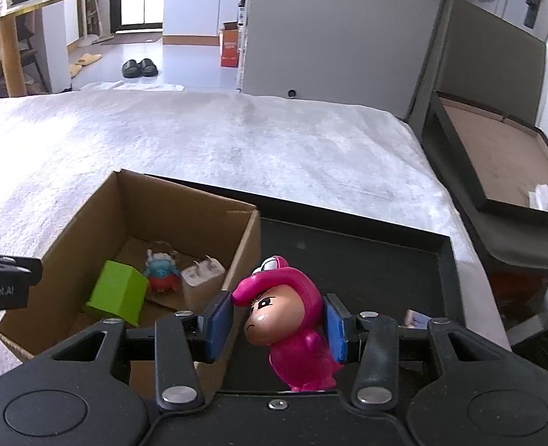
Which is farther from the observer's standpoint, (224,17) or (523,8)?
(224,17)

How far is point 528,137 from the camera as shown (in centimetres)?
69.0

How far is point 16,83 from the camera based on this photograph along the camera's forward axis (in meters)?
0.81

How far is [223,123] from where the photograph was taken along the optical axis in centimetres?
58.5

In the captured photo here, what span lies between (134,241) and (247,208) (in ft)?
0.47

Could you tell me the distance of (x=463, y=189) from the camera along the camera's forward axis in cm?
54.9

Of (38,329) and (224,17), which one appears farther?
(224,17)

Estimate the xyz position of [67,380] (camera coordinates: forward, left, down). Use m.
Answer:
(0.054, 0.043, 0.033)

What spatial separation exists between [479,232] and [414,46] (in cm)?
127.3

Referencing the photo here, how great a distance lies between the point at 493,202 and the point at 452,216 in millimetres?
116

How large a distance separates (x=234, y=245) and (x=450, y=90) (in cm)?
68.1

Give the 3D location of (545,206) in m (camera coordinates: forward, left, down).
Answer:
(0.508, -0.548, -0.031)

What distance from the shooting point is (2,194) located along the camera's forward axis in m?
0.38

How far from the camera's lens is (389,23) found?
127.4cm

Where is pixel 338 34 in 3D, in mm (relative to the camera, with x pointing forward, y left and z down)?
(1332, -293, -862)

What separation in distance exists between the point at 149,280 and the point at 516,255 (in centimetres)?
54.8

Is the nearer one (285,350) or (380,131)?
(285,350)

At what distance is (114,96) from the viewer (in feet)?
2.11

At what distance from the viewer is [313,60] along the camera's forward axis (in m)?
1.43

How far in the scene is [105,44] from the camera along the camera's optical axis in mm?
2310

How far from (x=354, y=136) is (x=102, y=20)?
3.02 m

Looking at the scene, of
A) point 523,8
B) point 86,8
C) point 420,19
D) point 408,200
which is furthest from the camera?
point 86,8

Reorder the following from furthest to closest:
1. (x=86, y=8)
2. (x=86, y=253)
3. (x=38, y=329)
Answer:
1. (x=86, y=8)
2. (x=86, y=253)
3. (x=38, y=329)
